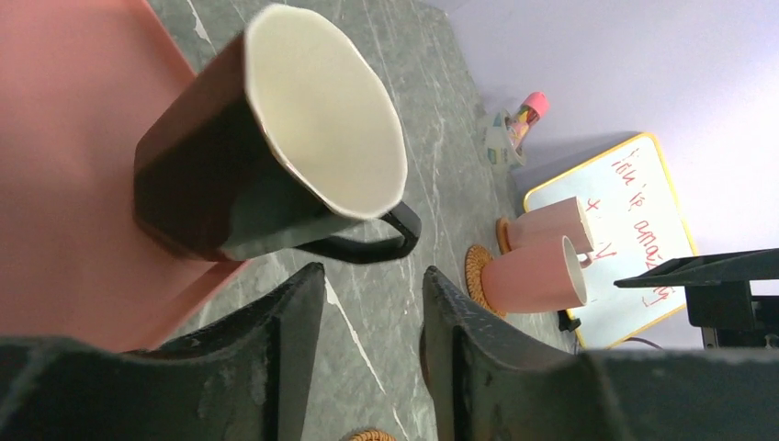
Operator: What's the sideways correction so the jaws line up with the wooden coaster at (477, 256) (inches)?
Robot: 4.6 in right or so.
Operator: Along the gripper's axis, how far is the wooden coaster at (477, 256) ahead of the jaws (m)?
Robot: It's 0.204 m.
